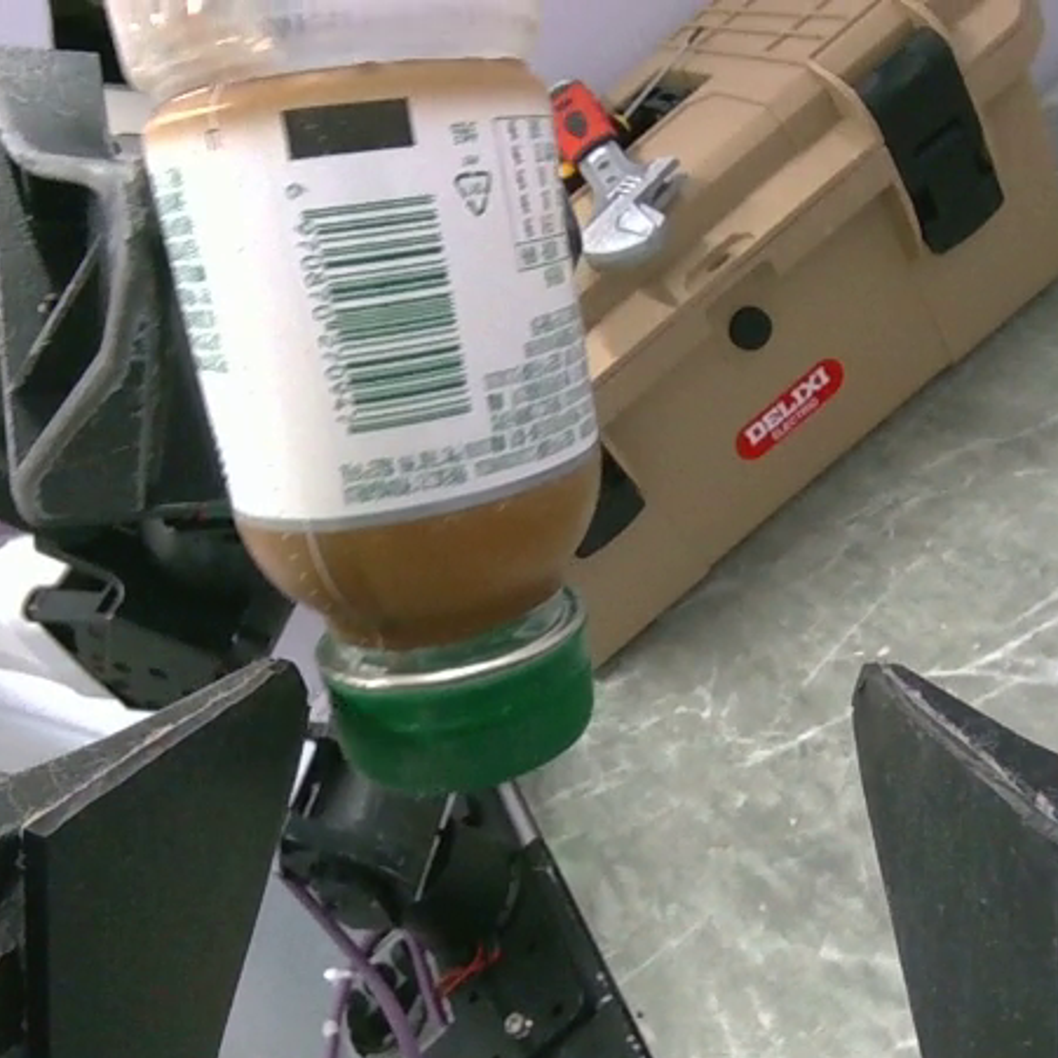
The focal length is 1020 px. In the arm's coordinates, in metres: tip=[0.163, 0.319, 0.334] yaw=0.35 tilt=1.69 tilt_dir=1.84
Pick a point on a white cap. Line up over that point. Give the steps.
White cap: at (202, 52)
Spot straight below the gripper: (579, 686)
Gap right in the image ≈ 0.010 m (as if seen from straight overhead; perspective puts the point's pixel left of the landing spot)
Gap up in the image ≈ 0.020 m
Image right, in the arm's axes = (cos(yaw), sin(yaw)) = (cos(0.35), sin(0.35)) = (0.939, 0.343)
Image up, in the arm's axes = (-sin(yaw), cos(yaw)) = (-0.343, 0.939)
Move = gap right × image right + gap up × image up = 0.010 × (0.939, 0.343) + 0.020 × (-0.343, 0.939) = (0.003, 0.022) m
Target = tip + move = (0.163, 0.319) + (0.003, 0.022) = (0.166, 0.341) m
Length of the move = √(0.003² + 0.022²) = 0.022 m
Lined up to begin with (within 0.02 m)? 0.022 ≥ 0.02, so no
